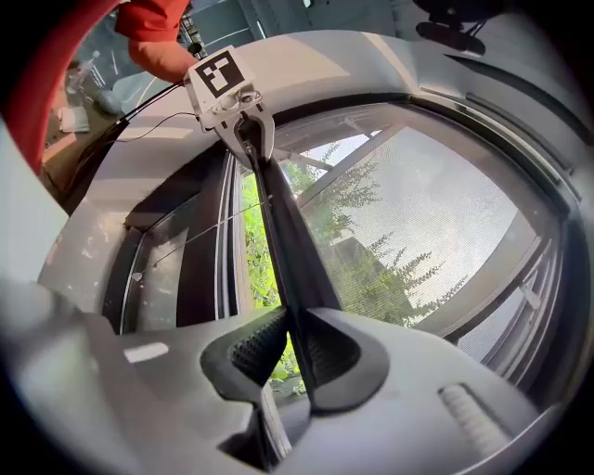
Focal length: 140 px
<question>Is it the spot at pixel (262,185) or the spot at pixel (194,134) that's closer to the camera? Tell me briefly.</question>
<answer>The spot at pixel (262,185) is closer.</answer>
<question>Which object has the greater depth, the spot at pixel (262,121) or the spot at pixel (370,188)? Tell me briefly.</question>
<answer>Farther: the spot at pixel (370,188)</answer>
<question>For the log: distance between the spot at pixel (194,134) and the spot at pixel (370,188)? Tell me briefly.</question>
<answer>It's about 61.7 cm.</answer>
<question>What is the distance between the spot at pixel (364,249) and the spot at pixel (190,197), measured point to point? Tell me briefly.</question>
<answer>Looks like 67.7 cm.</answer>
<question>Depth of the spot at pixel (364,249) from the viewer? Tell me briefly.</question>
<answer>About 42.1 cm.</answer>
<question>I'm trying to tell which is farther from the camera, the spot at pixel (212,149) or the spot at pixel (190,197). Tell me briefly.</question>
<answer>The farther one is the spot at pixel (190,197).</answer>
